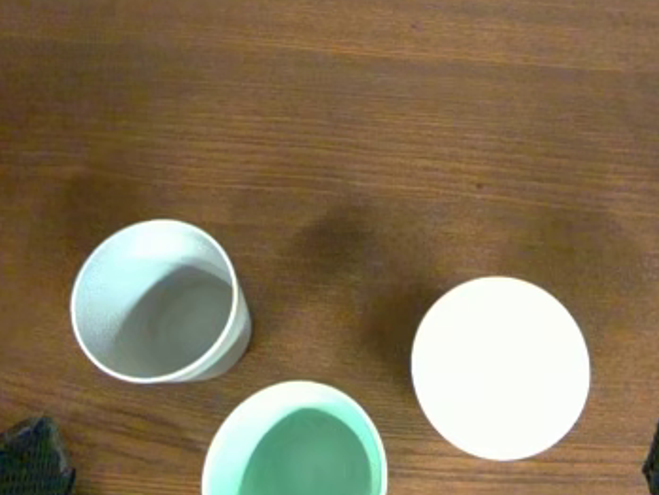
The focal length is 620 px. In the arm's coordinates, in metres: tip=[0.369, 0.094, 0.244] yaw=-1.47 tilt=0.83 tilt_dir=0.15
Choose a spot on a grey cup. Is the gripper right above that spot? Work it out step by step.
Grey cup: pixel (161, 299)
Spot straight below the gripper: (382, 463)
Error right in the picture ~ -0.130 m
Error up in the picture ~ 0.090 m
Picture right, in the arm's axes = (cos(yaw), sin(yaw)) = (cos(-1.47), sin(-1.47)) = (0.101, -0.995)
Picture up, in the arm's axes = (-sin(yaw), cos(yaw)) = (0.995, 0.101)
Move = error right * picture right + error up * picture up = -0.130 * (0.101, -0.995) + 0.090 * (0.995, 0.101) = (0.076, 0.138) m
Goal = tip + move = (0.369, 0.094) + (0.076, 0.138) = (0.445, 0.232) m
Length of the move = sqrt(0.076**2 + 0.138**2) = 0.158 m
Lined up (within 0.02 m)? 0.158 >= 0.02, so no
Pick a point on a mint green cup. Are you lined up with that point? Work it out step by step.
Mint green cup: pixel (293, 475)
Spot straight below the gripper: (382, 463)
Error right in the picture ~ -0.050 m
Error up in the picture ~ -0.005 m
Picture right, in the arm's axes = (cos(yaw), sin(yaw)) = (cos(-1.47), sin(-1.47)) = (0.101, -0.995)
Picture up, in the arm's axes = (-sin(yaw), cos(yaw)) = (0.995, 0.101)
Move = error right * picture right + error up * picture up = -0.050 * (0.101, -0.995) + (-0.005) * (0.995, 0.101) = (-0.010, 0.049) m
Goal = tip + move = (0.369, 0.094) + (-0.010, 0.049) = (0.359, 0.143) m
Length of the move = sqrt((-0.010)**2 + 0.049**2) = 0.050 m
Lined up (within 0.02 m)? 0.050 >= 0.02, so no
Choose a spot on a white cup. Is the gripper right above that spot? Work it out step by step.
White cup: pixel (501, 367)
Spot straight below the gripper: (382, 463)
Error right in the picture ~ 0.052 m
Error up in the picture ~ 0.039 m
Picture right, in the arm's axes = (cos(yaw), sin(yaw)) = (cos(-1.47), sin(-1.47)) = (0.101, -0.995)
Picture up, in the arm's axes = (-sin(yaw), cos(yaw)) = (0.995, 0.101)
Move = error right * picture right + error up * picture up = 0.052 * (0.101, -0.995) + 0.039 * (0.995, 0.101) = (0.044, -0.048) m
Goal = tip + move = (0.369, 0.094) + (0.044, -0.048) = (0.413, 0.046) m
Length of the move = sqrt(0.044**2 + (-0.048)**2) = 0.065 m
Lined up (within 0.02 m)? 0.065 >= 0.02, so no
